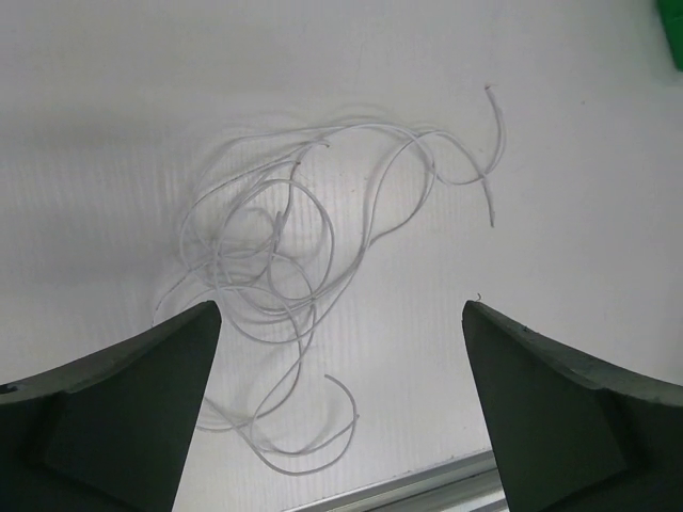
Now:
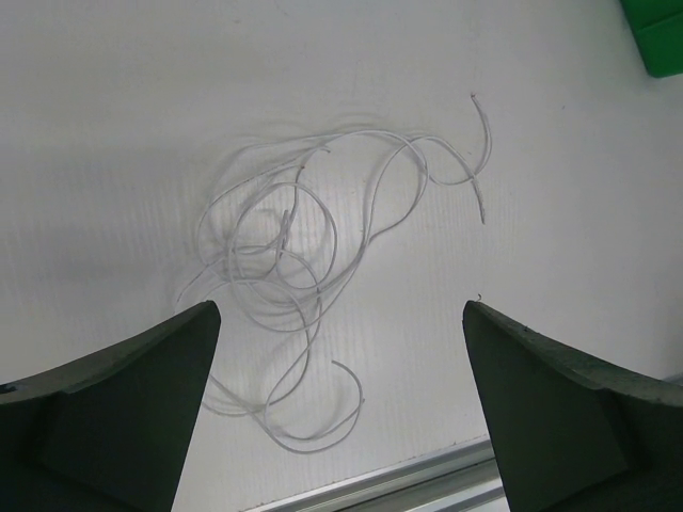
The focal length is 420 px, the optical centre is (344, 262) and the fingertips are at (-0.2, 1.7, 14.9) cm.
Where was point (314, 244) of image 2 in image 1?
[309, 247]
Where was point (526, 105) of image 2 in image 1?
[544, 99]
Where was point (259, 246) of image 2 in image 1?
[249, 249]
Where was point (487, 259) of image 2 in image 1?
[494, 265]
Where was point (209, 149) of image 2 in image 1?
[196, 141]
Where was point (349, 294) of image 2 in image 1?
[346, 301]
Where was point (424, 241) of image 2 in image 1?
[428, 245]
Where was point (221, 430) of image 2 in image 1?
[203, 445]
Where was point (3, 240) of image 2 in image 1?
out of view
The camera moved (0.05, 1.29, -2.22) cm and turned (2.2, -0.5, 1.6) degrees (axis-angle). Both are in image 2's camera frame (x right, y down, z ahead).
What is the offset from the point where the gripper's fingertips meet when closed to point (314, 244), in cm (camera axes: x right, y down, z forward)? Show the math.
In image 1: (309, 247)
Lens distortion: small
Without the rotation = (309, 247) rotated by (-2.2, 0.5, -1.6) degrees = (313, 264)
Shift in y = 264 - 244 = 20 px
Pixels from centre = 264 - 262 = 2 px
Depth = (focal length * move down - pixels from centre * move ahead) / shift = (420 * 1.29 - 2 * (-2.22)) / 20 = (541.8 - (-4.44)) / 20 = 546.24 / 20 = 27.3 cm
Right of the camera = (x - centre x) * depth / focal length = (314 - 344) * 27.3 / 420 = -1.9 cm
Down from the camera = (y - centre y) * depth / focal length = (244 - 262) * 27.3 / 420 = -1.2 cm
Offset = (right, down, depth) - fingertips = (-1.9, -1.2, 27.3) - (-0.2, 1.7, 14.9) = (-1.7, -2.9, 12.4) cm
Between the fingers? no
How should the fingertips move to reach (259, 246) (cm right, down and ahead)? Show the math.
In image 1: (249, 249)
Lens distortion: small
Without the rotation = (249, 249) rotated by (-2.2, 0.5, -1.6) degrees = (253, 268)
Shift in y = 268 - 246 = 22 px
Pixels from centre = 268 - 262 = 6 px
Depth = (focal length * move down - pixels from centre * move ahead) / shift = (420 * 1.29 - 6 * (-2.22)) / 22 = (541.8 - (-13.32)) / 22 = 555.12 / 22 = 25.2 cm
Right of the camera = (x - centre x) * depth / focal length = (259 - 344) * 25.2 / 420 = -5.1 cm
Down from the camera = (y - centre y) * depth / focal length = (246 - 262) * 25.2 / 420 = -1.0 cm
Offset = (right, down, depth) - fingertips = (-5.1, -1.0, 25.2) - (-0.2, 1.7, 14.9) = (-4.9, -2.7, 10.3) cm
Between the fingers? no
